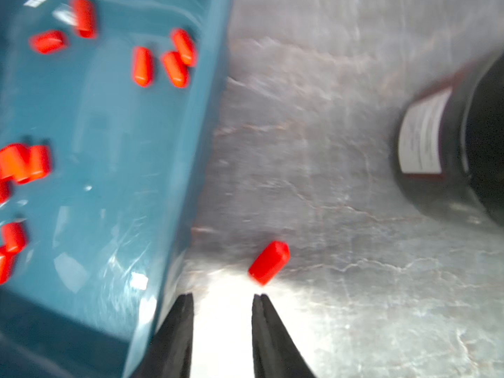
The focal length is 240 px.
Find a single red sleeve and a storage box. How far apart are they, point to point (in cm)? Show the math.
Single red sleeve: at (268, 262), depth ≈ 12.2 cm
Storage box: at (107, 128), depth ≈ 14.1 cm
Offset in the image plane ≈ 11.5 cm
Depth offset = 14.1 - 12.2 = 1.9 cm
Straight-line distance = sqrt(offset in the image plane^2 + depth offset^2) = sqrt(11.5^2 + 1.9^2) = 11.7 cm
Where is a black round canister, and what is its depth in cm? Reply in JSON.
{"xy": [494, 146], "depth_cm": 6.3}
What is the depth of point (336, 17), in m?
0.118
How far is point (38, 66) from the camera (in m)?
0.149
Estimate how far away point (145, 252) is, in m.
0.138
